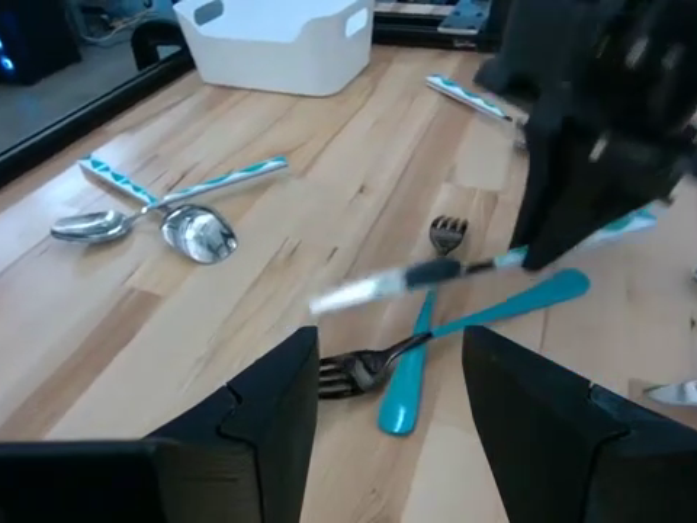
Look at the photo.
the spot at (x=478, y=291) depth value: 28.6 centimeters
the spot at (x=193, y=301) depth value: 29.2 centimeters
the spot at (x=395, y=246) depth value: 32.0 centimeters
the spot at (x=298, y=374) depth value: 8.0 centimeters
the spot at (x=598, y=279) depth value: 28.6 centimeters
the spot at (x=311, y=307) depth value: 28.3 centimeters
